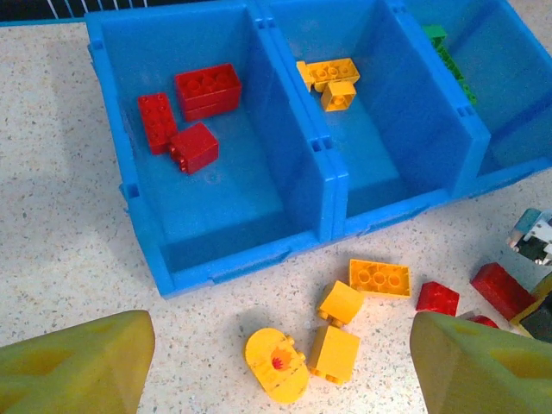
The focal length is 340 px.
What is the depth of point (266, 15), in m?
0.316
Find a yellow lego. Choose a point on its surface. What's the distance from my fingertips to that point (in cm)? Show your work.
Where the fingertips would meet: pixel (280, 329), depth ≈ 9.3 cm
Yellow lego: pixel (279, 366), depth ≈ 27.9 cm
Ahead = object depth - fingertip depth = 27.9 - 9.3 = 18.6 cm
Right of the fingertips ≈ 0.1 cm
Down from the fingertips ≈ 10.0 cm
Straight-line distance = sqrt(ahead^2 + right^2 + down^2) = sqrt(18.6^2 + 0.1^2 + 10.0^2) = 21.1 cm
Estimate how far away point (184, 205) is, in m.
0.345
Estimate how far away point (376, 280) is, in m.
0.343
